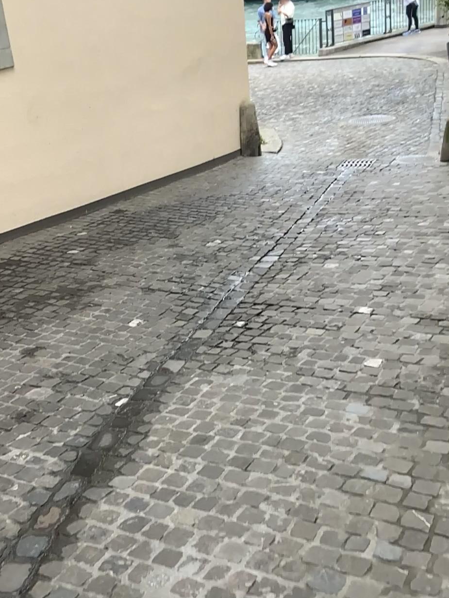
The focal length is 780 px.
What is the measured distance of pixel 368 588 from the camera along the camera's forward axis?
2291 mm

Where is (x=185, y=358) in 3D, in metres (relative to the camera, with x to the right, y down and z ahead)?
(-0.20, 0.32, 4.08)

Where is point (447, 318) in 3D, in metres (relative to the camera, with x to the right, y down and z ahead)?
(1.20, 0.11, 4.28)

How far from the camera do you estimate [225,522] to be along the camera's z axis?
8.70ft

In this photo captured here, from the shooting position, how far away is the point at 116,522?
270cm

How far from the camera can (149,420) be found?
3433mm

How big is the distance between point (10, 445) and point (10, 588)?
0.97 meters

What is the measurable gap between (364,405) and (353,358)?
513mm

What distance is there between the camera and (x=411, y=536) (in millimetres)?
2505

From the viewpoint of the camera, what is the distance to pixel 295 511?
269cm

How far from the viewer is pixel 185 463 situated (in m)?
3.05

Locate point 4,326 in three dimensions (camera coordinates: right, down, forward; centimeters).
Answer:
(-138, 17, 478)

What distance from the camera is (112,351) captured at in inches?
168

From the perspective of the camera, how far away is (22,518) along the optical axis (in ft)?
9.06
